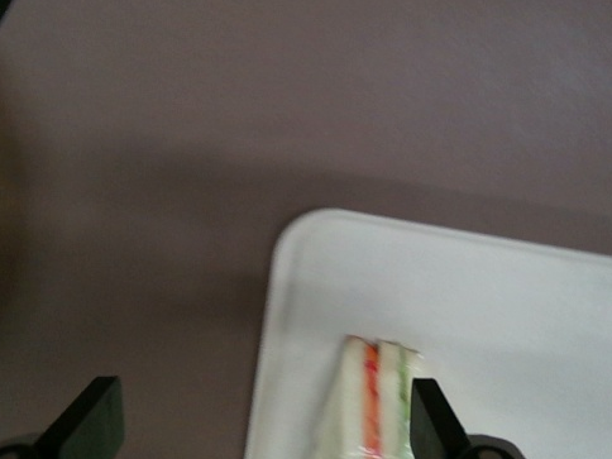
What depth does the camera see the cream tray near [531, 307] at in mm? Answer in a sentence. The cream tray near [531, 307] sits 282 millimeters from the camera.
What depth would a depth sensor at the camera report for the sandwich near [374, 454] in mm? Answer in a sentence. Looking through the camera, the sandwich near [374, 454] is about 282 millimeters away.
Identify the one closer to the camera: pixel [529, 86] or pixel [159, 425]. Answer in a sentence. Looking at pixel [529, 86] and pixel [159, 425], what sits nearer the lens is pixel [529, 86].
